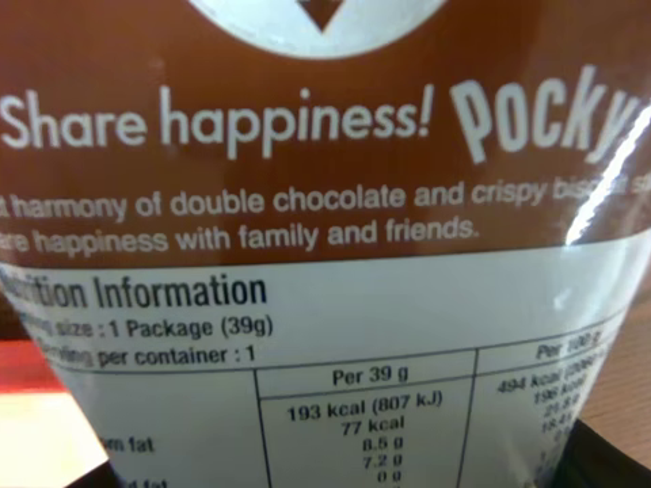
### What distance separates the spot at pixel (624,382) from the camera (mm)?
210 millimetres

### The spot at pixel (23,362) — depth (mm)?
209 millimetres

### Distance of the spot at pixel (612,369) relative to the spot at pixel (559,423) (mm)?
192 millimetres

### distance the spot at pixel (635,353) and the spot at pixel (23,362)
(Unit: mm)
290 millimetres

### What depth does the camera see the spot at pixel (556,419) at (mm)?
57 millimetres

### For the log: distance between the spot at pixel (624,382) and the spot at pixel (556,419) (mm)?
200 millimetres

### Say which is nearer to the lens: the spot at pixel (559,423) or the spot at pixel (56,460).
the spot at pixel (559,423)

